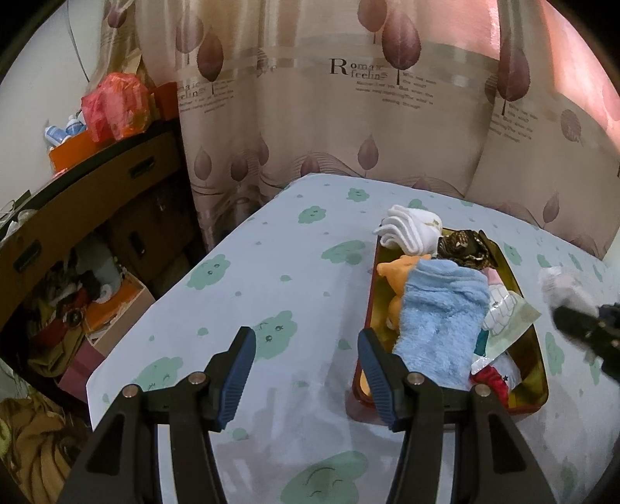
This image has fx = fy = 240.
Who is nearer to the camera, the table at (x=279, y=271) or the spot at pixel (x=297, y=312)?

spot at pixel (x=297, y=312)

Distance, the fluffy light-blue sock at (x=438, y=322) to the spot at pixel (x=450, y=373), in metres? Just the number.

0.041

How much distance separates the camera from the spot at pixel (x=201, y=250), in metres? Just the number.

0.898

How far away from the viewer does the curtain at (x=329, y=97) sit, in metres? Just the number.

0.441

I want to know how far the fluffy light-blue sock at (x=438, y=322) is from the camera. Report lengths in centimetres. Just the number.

15.0

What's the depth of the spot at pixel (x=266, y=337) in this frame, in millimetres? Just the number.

220

